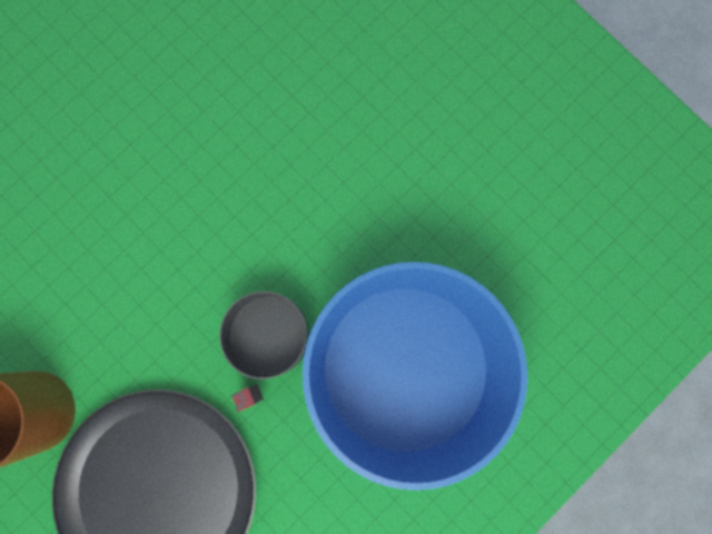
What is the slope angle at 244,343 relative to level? approx. 0 degrees
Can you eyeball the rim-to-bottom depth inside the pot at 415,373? approx. 9 cm
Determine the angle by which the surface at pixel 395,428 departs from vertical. approx. 90 degrees
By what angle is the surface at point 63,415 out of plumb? approx. 1 degree
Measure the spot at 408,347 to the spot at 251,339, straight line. approx. 14 cm
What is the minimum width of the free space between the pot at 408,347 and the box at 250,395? approx. 5 cm
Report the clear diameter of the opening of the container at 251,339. approx. 7 cm
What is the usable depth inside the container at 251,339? approx. 4 cm
